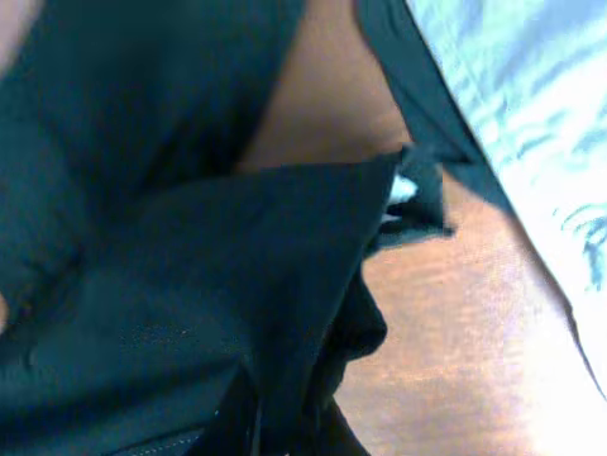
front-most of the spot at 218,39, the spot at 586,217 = The spot at 586,217.
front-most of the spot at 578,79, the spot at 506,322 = The spot at 578,79.
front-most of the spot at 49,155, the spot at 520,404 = The spot at 520,404.
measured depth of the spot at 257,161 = 36.2 cm.
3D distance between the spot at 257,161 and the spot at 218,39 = 11.0 cm.
